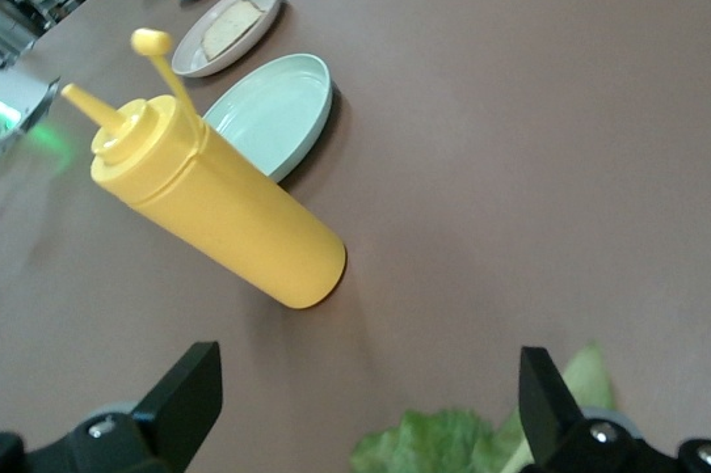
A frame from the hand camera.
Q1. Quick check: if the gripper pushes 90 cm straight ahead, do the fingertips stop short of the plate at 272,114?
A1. No

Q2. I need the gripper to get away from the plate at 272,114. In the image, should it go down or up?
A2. down

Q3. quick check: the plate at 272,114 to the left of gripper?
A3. Yes

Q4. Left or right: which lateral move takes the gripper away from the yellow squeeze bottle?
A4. right

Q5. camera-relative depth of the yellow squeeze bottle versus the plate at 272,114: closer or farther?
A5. closer

